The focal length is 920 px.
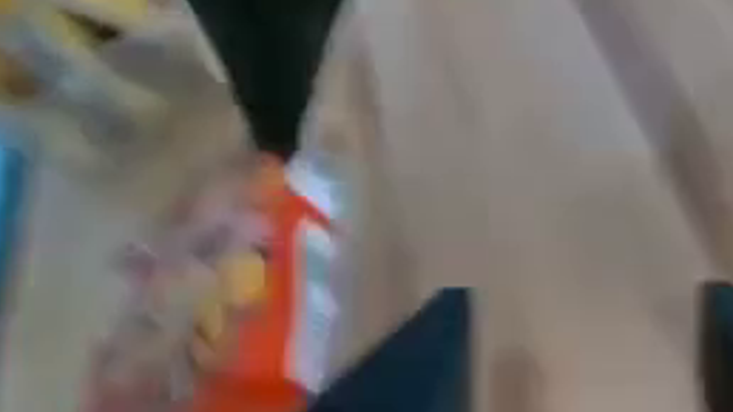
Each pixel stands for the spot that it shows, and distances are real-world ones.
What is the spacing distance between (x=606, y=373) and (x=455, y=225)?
8.3cm

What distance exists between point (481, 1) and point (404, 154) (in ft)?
0.239

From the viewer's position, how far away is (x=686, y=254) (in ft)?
0.793

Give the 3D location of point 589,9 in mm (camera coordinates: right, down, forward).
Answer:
(80, -70, 319)

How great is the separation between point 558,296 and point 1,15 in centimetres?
28.3

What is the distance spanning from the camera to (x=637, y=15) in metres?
0.302

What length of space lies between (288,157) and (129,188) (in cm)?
20.1

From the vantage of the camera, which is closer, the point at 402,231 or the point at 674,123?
the point at 674,123

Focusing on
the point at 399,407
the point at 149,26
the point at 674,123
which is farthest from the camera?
the point at 149,26

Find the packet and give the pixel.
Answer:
(194, 359)

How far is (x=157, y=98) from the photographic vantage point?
0.448m

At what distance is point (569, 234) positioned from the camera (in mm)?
272

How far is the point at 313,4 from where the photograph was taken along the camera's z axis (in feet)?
0.859

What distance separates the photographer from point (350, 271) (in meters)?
0.328

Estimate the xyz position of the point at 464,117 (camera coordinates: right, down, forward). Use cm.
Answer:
(3.6, -3.2, 33.2)

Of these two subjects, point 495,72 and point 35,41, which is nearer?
point 495,72

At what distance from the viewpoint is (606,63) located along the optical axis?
29.9cm

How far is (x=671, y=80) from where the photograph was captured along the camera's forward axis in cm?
27.7
